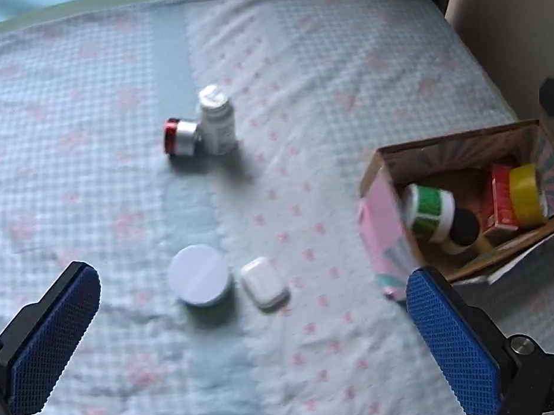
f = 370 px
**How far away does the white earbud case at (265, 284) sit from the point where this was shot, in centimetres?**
42.0

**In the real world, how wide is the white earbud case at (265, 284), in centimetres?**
4.5

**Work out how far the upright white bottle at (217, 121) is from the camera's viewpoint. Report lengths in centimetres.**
45.7

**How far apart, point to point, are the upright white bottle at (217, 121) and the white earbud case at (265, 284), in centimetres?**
21.0

